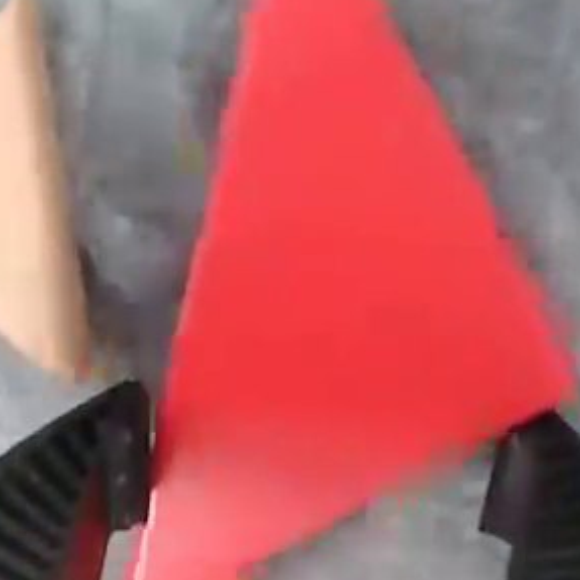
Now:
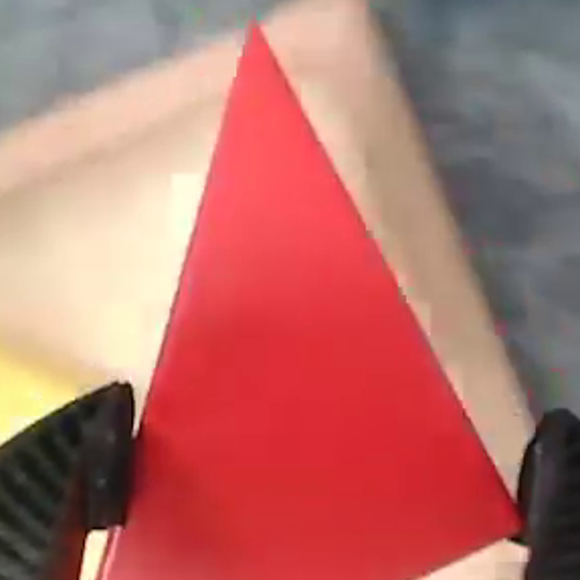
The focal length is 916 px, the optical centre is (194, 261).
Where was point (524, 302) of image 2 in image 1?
out of view
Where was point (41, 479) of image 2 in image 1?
on the gripper
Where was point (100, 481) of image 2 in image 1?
on the gripper
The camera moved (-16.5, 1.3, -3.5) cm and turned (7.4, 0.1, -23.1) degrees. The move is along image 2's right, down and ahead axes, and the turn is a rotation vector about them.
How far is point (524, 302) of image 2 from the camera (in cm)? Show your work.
Match in image 1: out of view, so can't triangulate
Depth ≈ 17.0 cm
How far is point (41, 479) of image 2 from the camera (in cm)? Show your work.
Match in image 1: it moves with the camera, so can't triangulate
Depth ≈ 10.8 cm
